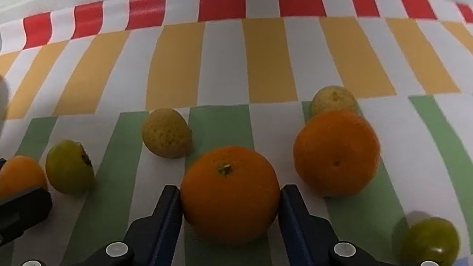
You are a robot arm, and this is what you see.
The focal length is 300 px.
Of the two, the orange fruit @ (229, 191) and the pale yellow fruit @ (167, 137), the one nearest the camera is the orange fruit.
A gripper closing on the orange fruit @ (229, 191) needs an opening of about 4 centimetres.
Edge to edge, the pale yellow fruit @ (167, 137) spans 3 centimetres.
